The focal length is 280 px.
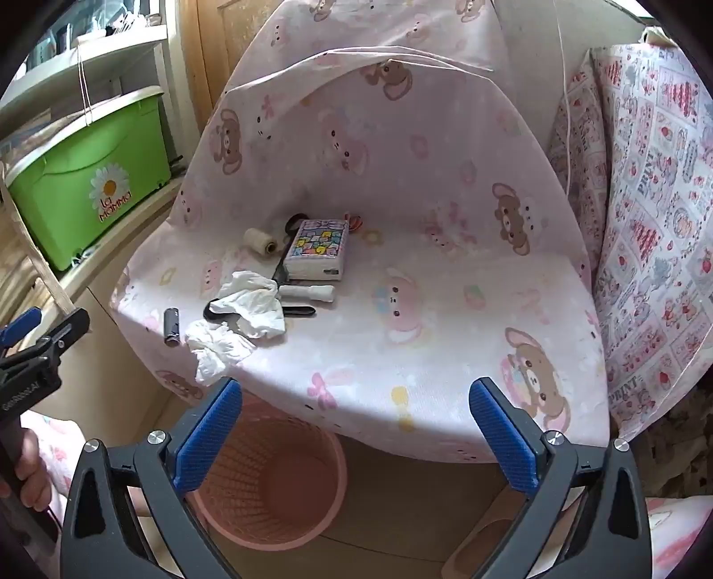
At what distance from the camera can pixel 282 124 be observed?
0.856ft

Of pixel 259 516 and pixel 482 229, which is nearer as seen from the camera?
pixel 482 229

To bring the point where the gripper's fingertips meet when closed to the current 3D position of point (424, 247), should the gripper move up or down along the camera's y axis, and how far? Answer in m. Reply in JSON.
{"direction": "up", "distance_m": 0.094}

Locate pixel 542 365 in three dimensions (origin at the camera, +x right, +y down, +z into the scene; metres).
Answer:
(0.149, 0.052, 0.178)

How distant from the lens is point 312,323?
22.8cm

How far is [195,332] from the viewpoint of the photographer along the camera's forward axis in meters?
0.20

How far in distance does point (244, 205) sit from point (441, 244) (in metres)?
0.27

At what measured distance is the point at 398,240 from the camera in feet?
1.00

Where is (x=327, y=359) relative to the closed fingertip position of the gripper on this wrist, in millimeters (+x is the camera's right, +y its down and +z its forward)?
(-22, 8, 73)

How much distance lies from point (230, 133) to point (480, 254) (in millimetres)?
368

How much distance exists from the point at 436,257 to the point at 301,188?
0.18 m

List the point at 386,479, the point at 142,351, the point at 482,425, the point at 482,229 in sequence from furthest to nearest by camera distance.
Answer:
the point at 386,479
the point at 142,351
the point at 482,229
the point at 482,425

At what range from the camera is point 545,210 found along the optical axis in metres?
0.26

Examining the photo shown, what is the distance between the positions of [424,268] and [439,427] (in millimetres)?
159

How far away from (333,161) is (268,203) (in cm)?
11.4

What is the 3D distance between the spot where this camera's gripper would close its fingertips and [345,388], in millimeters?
60

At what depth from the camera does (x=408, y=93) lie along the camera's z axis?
0.678 feet

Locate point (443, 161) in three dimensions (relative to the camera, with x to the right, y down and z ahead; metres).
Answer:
(0.093, -0.148, 0.256)

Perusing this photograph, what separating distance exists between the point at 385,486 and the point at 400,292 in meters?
0.44

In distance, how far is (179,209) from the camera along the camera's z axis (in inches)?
13.17

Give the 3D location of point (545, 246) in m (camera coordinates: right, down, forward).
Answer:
(0.236, -0.066, 0.277)

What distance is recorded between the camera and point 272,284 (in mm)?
241

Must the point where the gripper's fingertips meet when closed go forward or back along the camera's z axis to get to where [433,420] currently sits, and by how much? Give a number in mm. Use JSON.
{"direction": "forward", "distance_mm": 32}

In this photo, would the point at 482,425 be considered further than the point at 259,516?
No

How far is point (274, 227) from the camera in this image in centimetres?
34.5

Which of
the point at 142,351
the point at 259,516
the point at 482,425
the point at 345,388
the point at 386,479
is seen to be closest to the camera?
the point at 482,425

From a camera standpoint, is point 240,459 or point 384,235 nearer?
point 384,235
